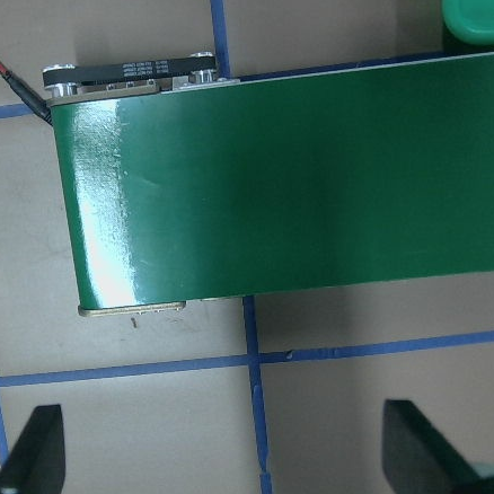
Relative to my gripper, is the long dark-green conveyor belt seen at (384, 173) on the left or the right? Looks like right.
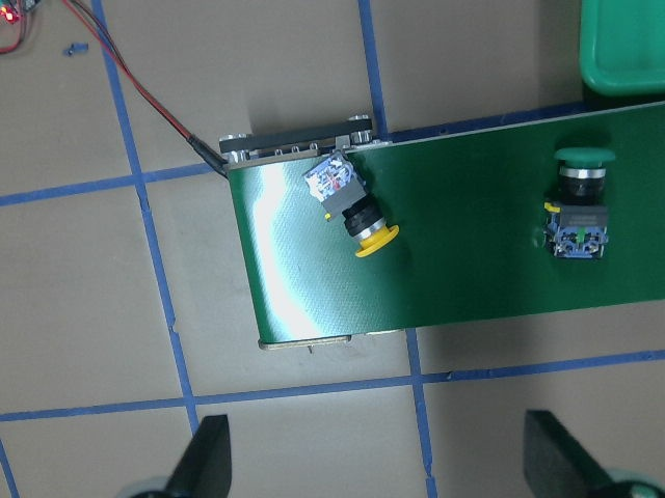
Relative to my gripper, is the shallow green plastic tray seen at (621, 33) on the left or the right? Looks like right.
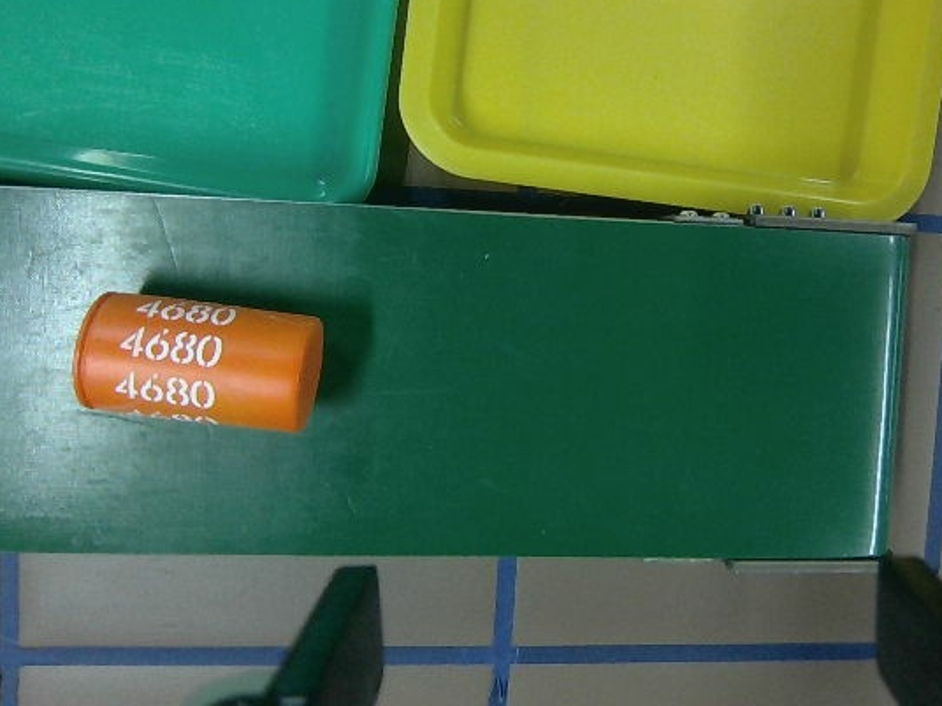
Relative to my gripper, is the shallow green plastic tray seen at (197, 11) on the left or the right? Looks like left.
